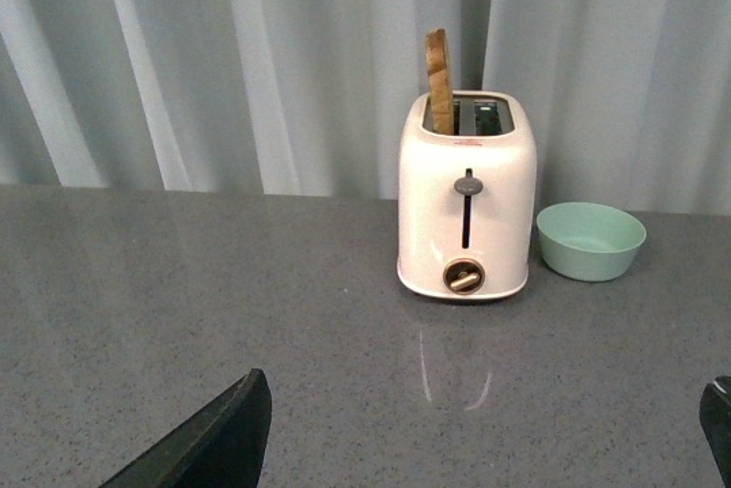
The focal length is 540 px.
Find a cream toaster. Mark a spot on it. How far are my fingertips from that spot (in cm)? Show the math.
Where the fingertips would meet: at (480, 392), depth ≈ 10.2 cm
Cream toaster: at (468, 182), depth ≈ 46.3 cm
Forward = object depth − fingertip depth = 46.3 − 10.2 = 36.1 cm
Right of the fingertips ≈ 2.1 cm
Down from the fingertips ≈ -10.2 cm
Straight-line distance = √(forward² + right² + down²) = √(36.1² + 2.1² + (-10.2)²) = 37.6 cm
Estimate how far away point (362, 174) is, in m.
0.786
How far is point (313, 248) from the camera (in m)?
0.661
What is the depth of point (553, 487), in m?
0.369
